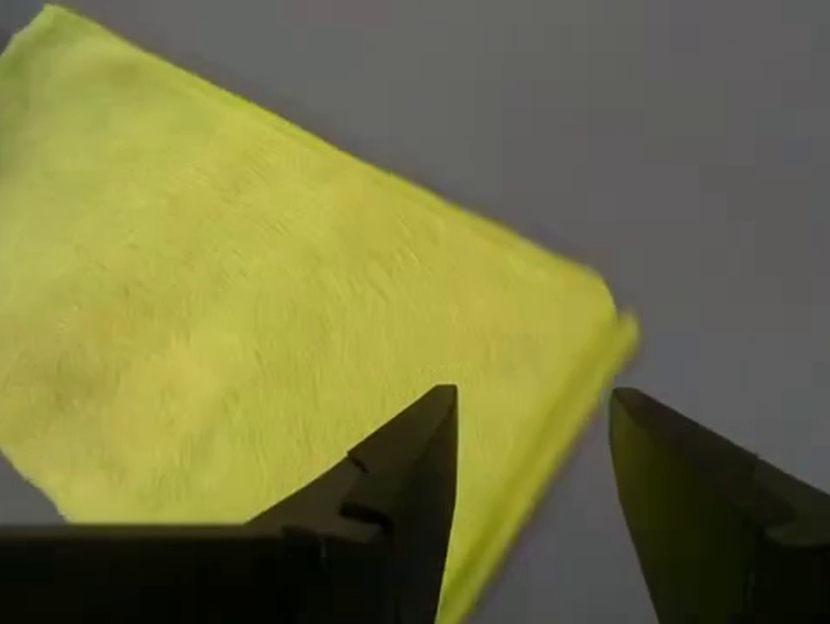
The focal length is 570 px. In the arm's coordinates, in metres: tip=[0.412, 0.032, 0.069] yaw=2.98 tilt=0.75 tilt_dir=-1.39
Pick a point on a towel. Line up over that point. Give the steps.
Towel: at (203, 293)
Spot straight below the gripper: (579, 449)
Error right in the picture ≈ -0.142 m
Error up in the picture ≈ 0.062 m
Picture right, in the arm's axes = (cos(yaw), sin(yaw)) = (cos(2.98), sin(2.98)) = (-0.987, 0.161)
Picture up, in the arm's axes = (-sin(yaw), cos(yaw)) = (-0.161, -0.987)
Move = error right × picture right + error up × picture up = -0.142 × (-0.987, 0.161) + 0.062 × (-0.161, -0.987) = (0.130, -0.084) m
Goal = tip + move = (0.412, 0.032) + (0.130, -0.084) = (0.542, -0.052) m
Distance to move = √(0.130² + (-0.084)²) = 0.155 m
Lined up already (within 0.02 m)? 0.155 ≥ 0.02, so no
